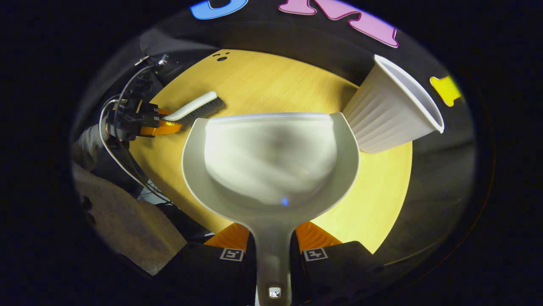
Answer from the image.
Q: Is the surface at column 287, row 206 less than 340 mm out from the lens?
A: Yes.
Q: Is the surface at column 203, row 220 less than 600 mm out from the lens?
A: Yes.
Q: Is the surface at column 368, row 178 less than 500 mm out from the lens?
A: Yes.
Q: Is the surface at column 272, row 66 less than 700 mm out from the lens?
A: Yes.
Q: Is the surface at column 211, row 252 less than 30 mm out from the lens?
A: No.
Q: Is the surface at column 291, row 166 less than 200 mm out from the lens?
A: Yes.
